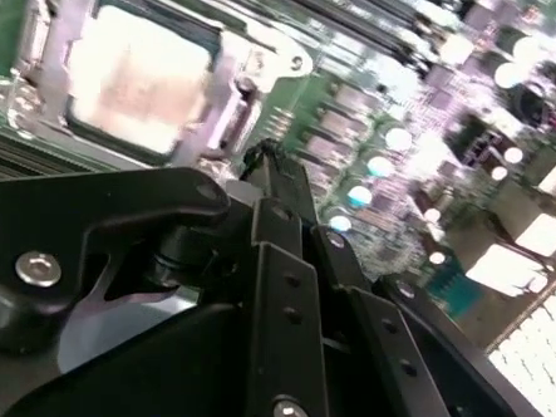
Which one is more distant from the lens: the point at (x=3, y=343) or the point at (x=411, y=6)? the point at (x=411, y=6)
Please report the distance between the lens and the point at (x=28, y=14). 15.8 centimeters
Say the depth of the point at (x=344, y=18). 16.7 centimeters
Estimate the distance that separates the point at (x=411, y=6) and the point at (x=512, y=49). 3.7 centimeters
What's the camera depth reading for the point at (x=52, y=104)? 17.2 centimeters
